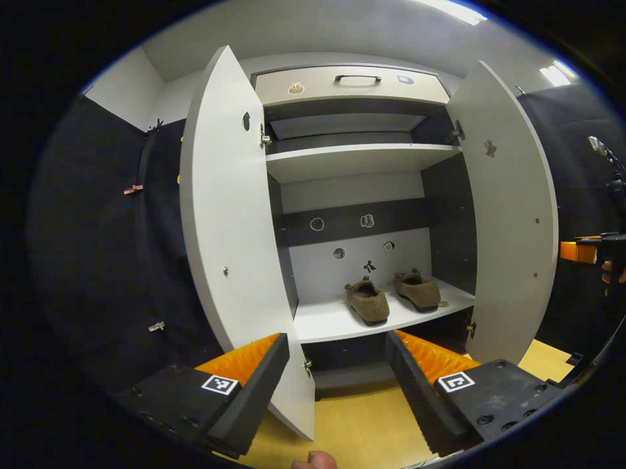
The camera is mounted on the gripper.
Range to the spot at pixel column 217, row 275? 18.0 centimeters or so.
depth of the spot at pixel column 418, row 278 About 54.4 centimeters from the camera.
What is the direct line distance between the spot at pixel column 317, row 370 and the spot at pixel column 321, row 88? ~89.0 centimeters
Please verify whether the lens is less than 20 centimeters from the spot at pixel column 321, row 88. No
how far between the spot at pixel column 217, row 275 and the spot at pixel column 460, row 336 About 71.4 centimeters apart.
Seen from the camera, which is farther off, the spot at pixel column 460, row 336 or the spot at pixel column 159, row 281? It's the spot at pixel column 159, row 281.
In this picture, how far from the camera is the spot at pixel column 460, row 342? About 46.4 centimeters from the camera.
